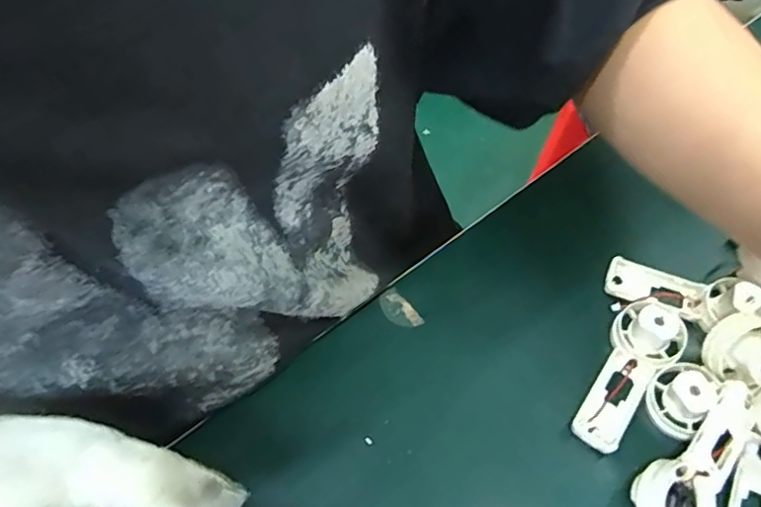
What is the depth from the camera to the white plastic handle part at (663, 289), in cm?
33.9
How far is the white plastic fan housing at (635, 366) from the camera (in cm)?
30.8
